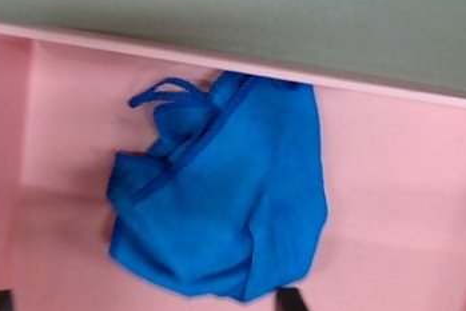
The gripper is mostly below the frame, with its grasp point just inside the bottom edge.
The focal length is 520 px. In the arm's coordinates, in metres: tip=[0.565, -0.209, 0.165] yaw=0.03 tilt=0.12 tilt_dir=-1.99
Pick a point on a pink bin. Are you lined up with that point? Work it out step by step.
Pink bin: at (458, 259)
Spot straight below the gripper: (169, 163)
Error right in the picture ≈ 0.186 m
Error up in the picture ≈ -0.074 m
Picture right, in the arm's axes = (cos(yaw), sin(yaw)) = (cos(0.03), sin(0.03)) = (1.000, 0.030)
Picture up, in the arm's axes = (-sin(yaw), cos(yaw)) = (-0.030, 1.000)
Move = error right * picture right + error up * picture up = 0.186 * (1.000, 0.030) + (-0.074) * (-0.030, 1.000) = (0.188, -0.068) m
Target = tip + move = (0.565, -0.209) + (0.188, -0.068) = (0.753, -0.277) m
Length of the move = sqrt(0.188^2 + (-0.068)^2) = 0.200 m
Lined up (within 0.02 m)? 0.200 >= 0.02, so no
